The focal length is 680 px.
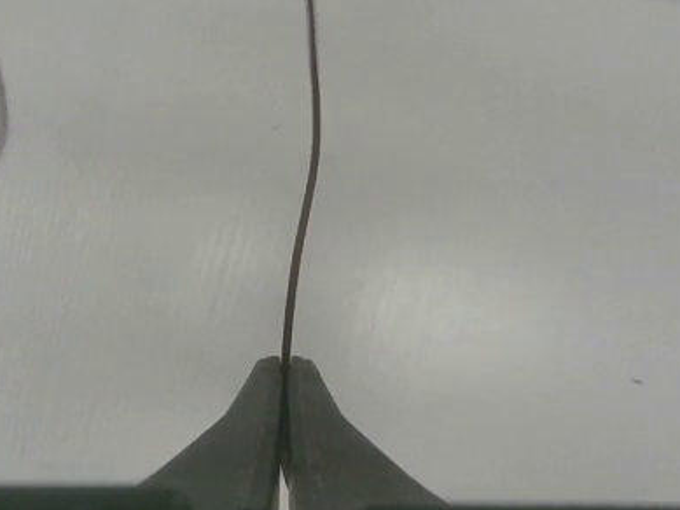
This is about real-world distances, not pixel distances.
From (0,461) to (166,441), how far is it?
0.086m

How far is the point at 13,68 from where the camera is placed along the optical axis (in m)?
0.326

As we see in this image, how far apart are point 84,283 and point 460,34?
0.218 meters

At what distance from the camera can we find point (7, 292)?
0.325m

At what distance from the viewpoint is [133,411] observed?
32.8 centimetres

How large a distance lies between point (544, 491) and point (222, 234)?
20.4 centimetres

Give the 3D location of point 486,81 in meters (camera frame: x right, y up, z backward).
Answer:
(0.069, 0.083, -0.338)

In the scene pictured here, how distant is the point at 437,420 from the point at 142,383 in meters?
0.147

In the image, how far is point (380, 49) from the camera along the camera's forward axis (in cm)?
33.5

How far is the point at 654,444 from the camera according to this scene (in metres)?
0.343

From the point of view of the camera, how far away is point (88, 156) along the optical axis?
32.8 cm

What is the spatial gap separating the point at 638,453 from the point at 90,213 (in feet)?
0.970

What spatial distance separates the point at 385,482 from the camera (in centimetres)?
8.3

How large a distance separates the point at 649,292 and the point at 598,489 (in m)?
0.101

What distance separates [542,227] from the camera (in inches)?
13.38

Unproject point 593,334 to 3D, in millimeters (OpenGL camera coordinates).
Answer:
(123, -39, -341)

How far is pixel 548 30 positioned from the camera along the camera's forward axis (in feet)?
1.115

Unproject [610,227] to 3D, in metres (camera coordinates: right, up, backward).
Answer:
(0.130, 0.013, -0.342)
